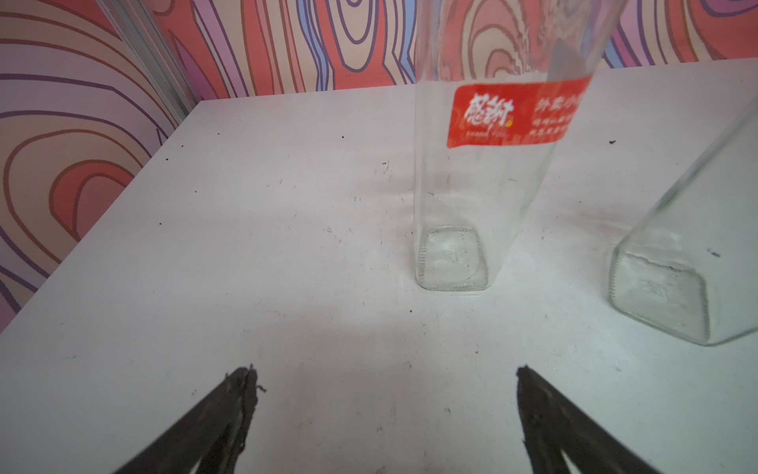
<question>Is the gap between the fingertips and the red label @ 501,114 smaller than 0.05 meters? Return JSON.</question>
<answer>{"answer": false}</answer>
